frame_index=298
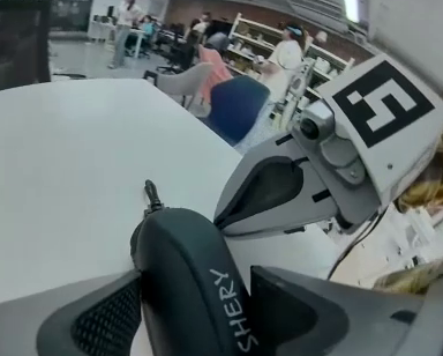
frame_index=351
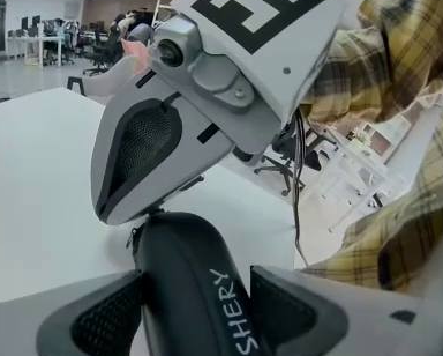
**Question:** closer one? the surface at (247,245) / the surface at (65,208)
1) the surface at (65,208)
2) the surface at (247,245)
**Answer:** 1

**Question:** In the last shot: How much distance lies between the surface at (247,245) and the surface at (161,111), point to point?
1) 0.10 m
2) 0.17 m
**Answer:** 2

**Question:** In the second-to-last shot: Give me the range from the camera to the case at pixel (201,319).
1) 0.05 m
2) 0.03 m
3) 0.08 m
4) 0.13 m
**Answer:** 3

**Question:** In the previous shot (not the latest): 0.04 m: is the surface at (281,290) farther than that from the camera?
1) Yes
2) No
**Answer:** 1

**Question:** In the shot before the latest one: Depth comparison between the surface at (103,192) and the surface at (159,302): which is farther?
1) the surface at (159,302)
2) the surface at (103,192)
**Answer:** 2

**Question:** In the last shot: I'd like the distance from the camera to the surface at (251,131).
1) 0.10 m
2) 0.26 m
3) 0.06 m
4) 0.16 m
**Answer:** 1

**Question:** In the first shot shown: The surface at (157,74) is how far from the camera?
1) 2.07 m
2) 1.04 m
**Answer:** 2

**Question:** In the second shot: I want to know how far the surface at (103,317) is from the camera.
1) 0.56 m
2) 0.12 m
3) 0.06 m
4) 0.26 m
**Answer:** 3

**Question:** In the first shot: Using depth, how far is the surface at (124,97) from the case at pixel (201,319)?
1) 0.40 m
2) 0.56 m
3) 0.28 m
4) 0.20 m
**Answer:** 1

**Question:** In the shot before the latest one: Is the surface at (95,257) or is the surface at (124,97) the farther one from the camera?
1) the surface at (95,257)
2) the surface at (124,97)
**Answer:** 2

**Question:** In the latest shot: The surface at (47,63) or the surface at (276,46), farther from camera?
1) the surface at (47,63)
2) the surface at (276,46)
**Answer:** 1

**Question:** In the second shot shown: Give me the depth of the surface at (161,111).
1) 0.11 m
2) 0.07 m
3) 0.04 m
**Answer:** 1

